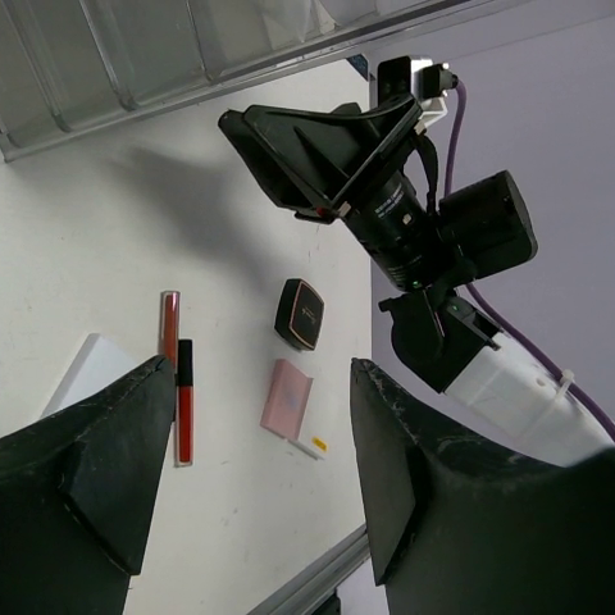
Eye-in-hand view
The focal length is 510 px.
With respect to the fingers, the black compact is located on the right.
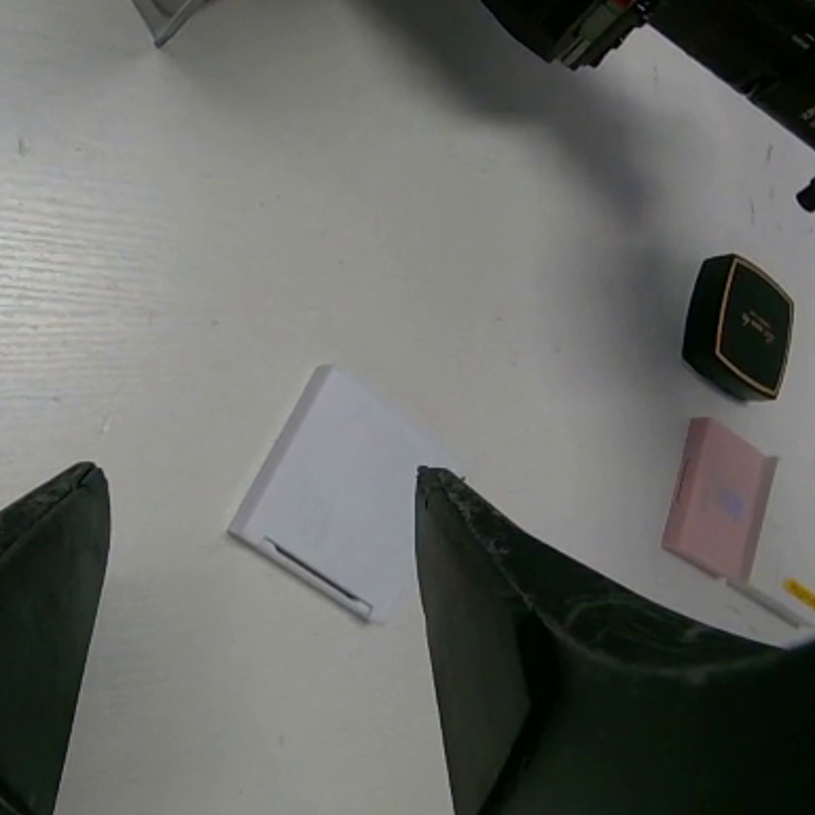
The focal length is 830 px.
With respect to the fingers, the black compact is located on the right.
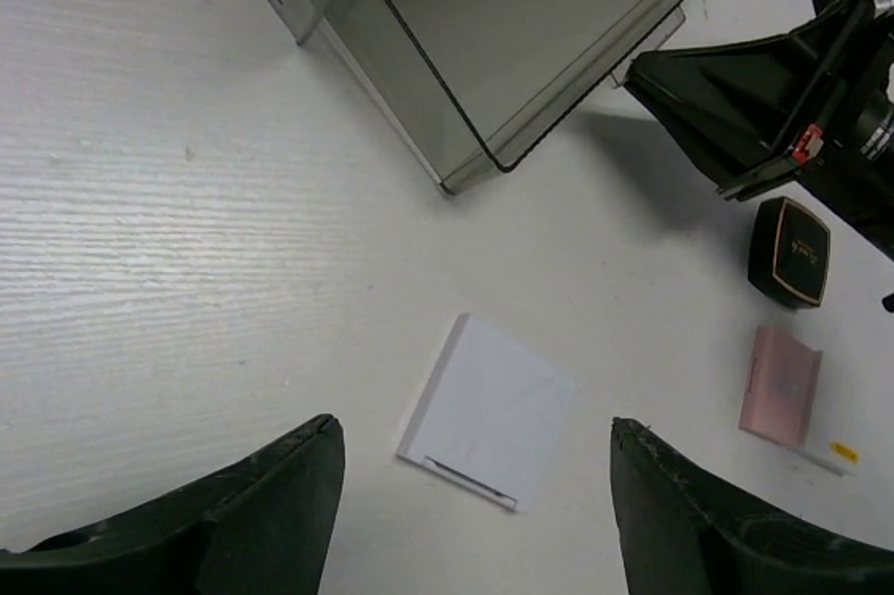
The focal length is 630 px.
With respect to the fingers, the black compact is located on the right.
